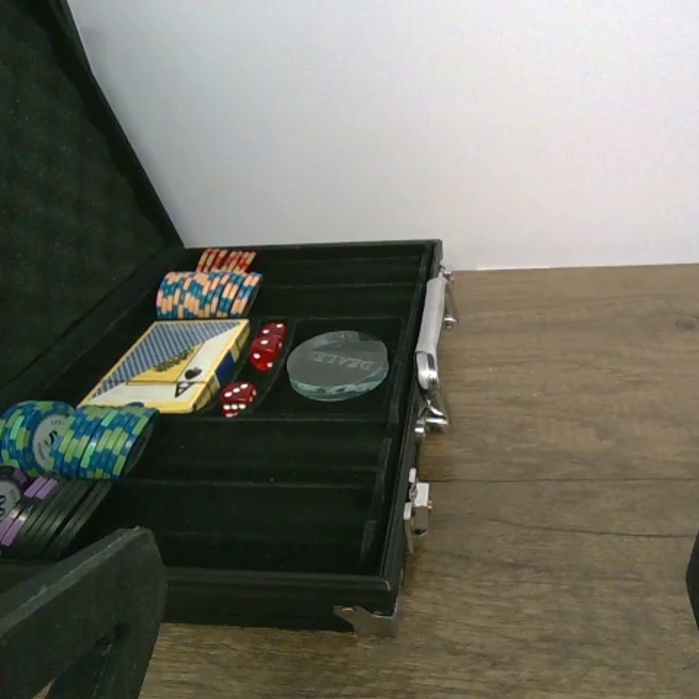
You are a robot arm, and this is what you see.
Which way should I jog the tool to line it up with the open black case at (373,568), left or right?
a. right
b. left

b

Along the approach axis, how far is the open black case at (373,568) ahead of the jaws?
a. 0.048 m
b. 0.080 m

b

